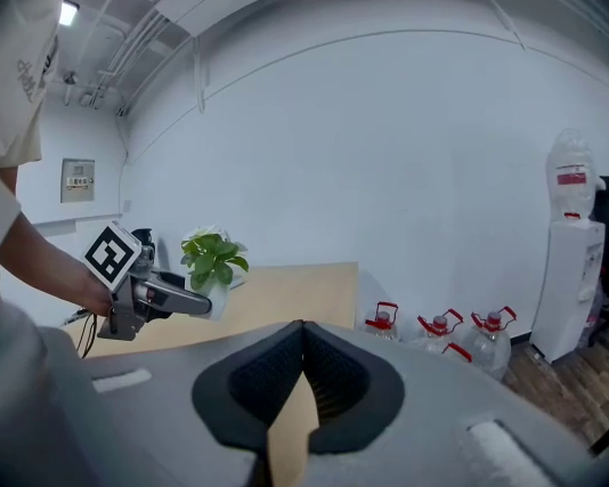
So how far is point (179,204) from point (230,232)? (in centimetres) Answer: 63.0 cm
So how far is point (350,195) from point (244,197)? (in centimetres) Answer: 63.6 cm
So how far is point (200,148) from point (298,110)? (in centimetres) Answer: 79.6 cm
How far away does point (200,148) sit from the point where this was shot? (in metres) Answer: 1.091 m
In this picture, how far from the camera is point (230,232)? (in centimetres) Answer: 109.9 cm
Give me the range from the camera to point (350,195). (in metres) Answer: 0.824 m
